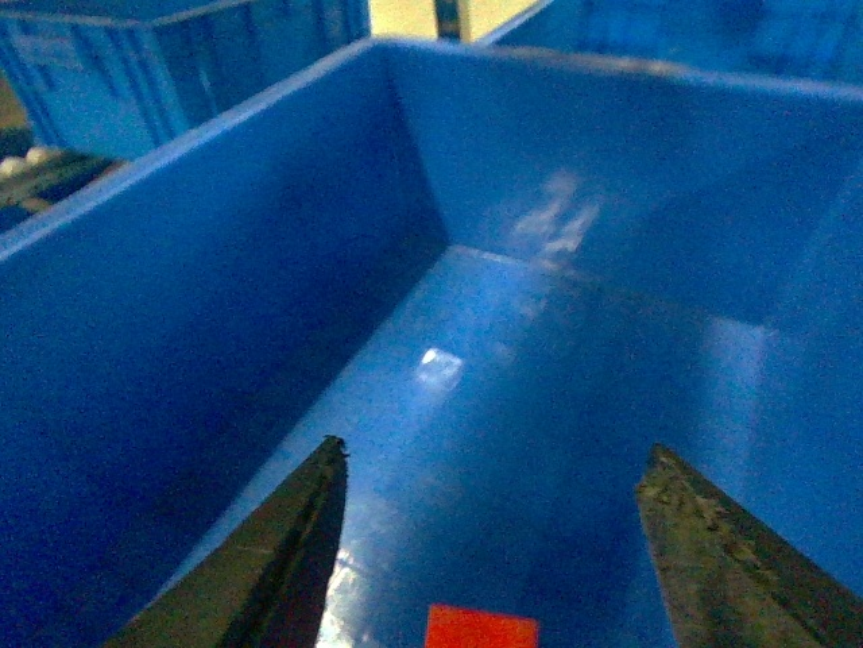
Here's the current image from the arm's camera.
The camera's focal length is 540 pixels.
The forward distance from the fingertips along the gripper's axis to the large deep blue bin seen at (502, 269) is 35.5 centimeters.
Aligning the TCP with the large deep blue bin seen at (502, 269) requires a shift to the right.
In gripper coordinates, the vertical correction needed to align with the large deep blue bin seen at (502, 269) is 11.3 centimeters down.
